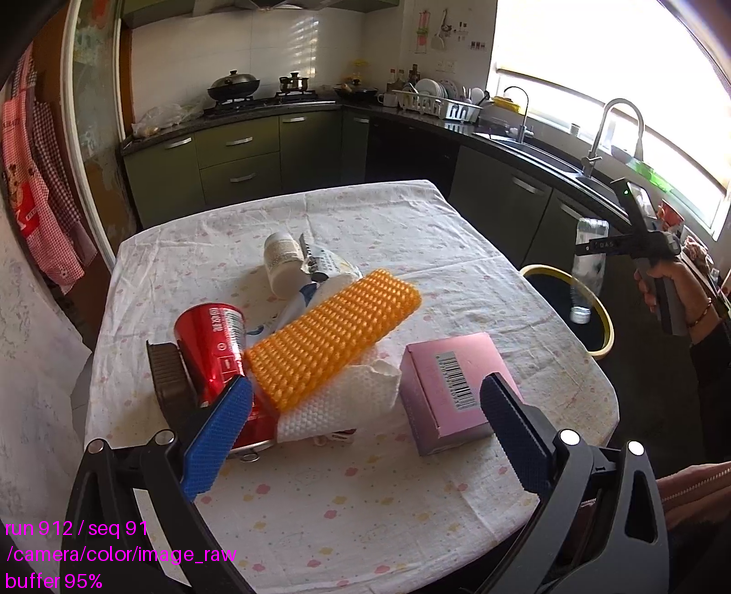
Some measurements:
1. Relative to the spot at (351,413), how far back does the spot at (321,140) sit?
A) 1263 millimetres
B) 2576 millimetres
A) 1263 millimetres
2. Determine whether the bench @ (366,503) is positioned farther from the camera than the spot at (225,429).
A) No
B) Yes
B) Yes
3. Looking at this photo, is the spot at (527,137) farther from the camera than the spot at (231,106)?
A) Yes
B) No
B) No
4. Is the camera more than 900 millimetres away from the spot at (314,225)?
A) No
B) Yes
A) No
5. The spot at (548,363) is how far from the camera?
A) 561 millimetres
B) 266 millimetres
B) 266 millimetres
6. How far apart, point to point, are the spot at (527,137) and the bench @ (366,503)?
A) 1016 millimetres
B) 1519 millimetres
B) 1519 millimetres
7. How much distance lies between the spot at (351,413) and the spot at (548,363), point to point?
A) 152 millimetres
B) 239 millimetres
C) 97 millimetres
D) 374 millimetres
B) 239 millimetres
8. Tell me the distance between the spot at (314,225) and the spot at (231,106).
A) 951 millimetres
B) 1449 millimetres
B) 1449 millimetres
